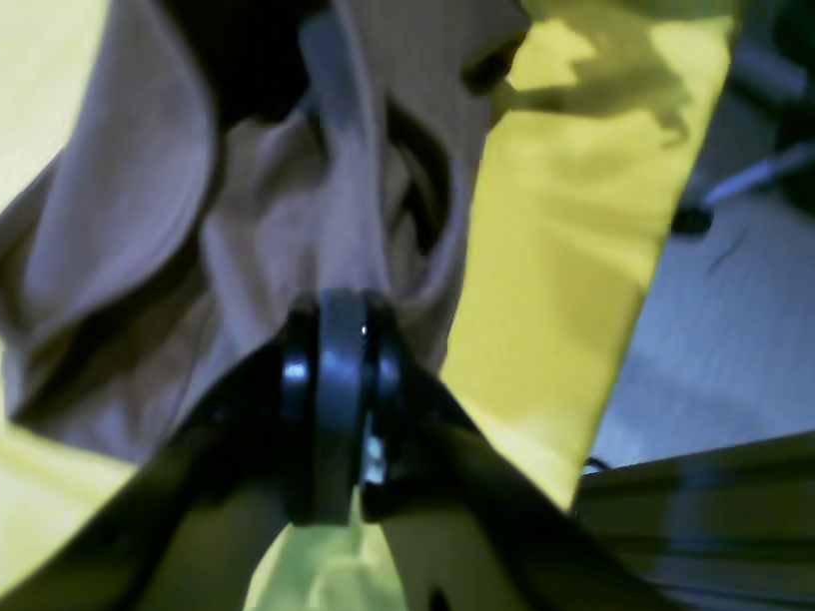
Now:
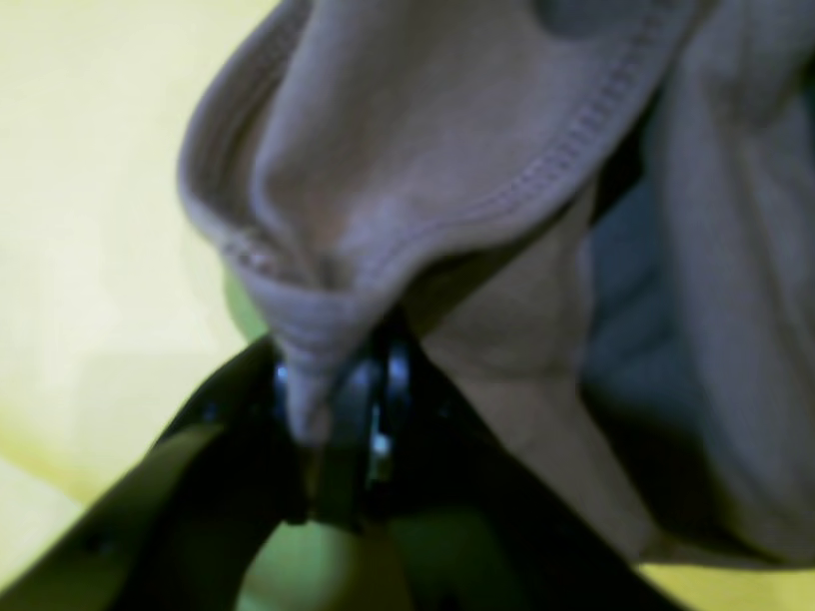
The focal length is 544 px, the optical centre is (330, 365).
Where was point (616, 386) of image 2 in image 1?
hidden
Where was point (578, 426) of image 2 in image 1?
hidden
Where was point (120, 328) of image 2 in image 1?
out of view
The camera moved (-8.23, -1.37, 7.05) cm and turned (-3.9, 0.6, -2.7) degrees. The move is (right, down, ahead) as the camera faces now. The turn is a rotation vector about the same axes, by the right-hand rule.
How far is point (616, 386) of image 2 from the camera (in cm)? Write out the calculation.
In image 1: hidden, so can't triangulate
Depth by eye ≈ 11.7 cm
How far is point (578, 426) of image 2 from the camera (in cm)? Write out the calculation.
In image 1: hidden, so can't triangulate
Depth by eye ≈ 11.7 cm
